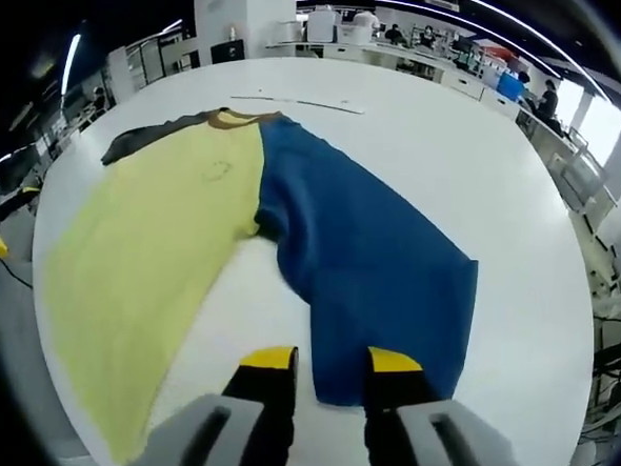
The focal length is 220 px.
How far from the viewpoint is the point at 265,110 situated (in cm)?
33.5

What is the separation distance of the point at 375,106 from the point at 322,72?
1.115ft

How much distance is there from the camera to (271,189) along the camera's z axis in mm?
198

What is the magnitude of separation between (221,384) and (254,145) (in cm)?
24.4

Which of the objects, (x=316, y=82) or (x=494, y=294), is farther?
(x=316, y=82)

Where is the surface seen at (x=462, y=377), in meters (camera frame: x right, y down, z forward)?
(0.100, 0.096, 0.099)

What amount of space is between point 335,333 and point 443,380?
0.079 m

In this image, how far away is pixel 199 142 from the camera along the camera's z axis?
267 millimetres

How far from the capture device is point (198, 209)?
18.8 cm

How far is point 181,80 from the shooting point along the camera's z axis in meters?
0.750

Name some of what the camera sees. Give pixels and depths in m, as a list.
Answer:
- blue sleeve [368,259]: 0.155 m
- garment [242,217]: 0.180 m
- table [421,143]: 0.269 m

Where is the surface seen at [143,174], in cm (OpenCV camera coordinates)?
(-23.2, -8.4, 23.6)

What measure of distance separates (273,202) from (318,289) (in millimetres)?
87

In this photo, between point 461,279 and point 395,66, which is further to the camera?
point 395,66

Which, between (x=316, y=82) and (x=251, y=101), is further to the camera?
(x=316, y=82)

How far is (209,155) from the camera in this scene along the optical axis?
0.243 m

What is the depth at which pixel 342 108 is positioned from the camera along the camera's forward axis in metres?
0.334

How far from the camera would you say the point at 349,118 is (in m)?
0.310
